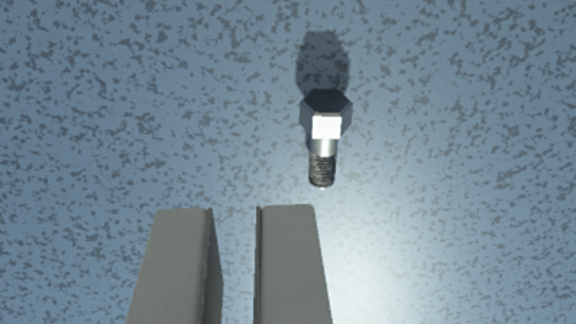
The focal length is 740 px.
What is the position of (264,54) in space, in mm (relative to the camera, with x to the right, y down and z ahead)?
(-6, -28, 198)

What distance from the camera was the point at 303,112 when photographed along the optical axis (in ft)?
0.657

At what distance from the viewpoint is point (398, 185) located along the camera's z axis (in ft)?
0.749

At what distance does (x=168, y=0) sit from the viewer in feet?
0.617

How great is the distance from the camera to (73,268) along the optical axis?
0.831ft

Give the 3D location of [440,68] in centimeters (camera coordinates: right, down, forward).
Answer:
(4.1, -2.5, 20.0)

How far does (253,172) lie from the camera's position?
0.738 feet

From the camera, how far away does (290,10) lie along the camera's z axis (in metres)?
0.190

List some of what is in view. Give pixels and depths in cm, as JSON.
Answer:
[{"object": "bolt", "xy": [324, 130], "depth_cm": 19.9}]

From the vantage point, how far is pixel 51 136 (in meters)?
0.216

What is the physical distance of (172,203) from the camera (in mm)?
233

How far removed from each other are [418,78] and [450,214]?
0.179 ft
